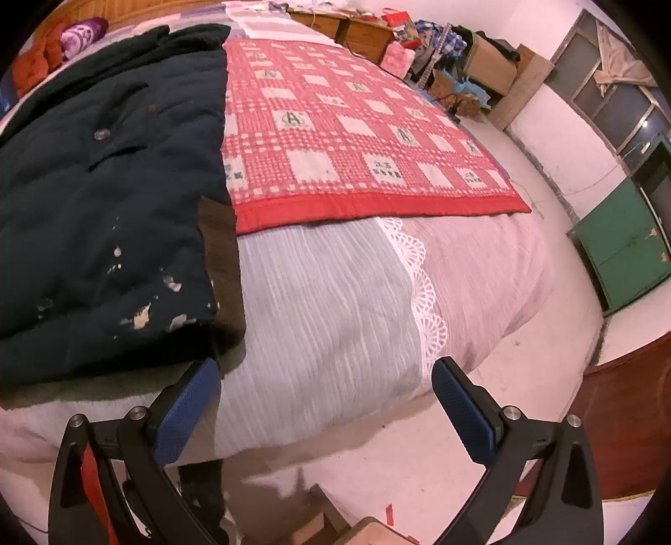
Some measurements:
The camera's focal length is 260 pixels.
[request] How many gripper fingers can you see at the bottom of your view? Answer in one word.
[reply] Two
[request] In this image, which is closer: the surface at 545,341 or the surface at 309,482? Format: JSON
[reply] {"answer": "surface at 309,482"}
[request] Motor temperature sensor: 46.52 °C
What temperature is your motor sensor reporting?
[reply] 46.52 °C
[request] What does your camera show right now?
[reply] My gripper is facing a bed in a cluttered room, with a dark padded jacket and a red-and-white checked cloth lying on top of it.
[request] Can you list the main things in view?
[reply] There is a bed, a dark jacket, a red-and-white checked cloth, a green door, a window, some boxes and my gripper.
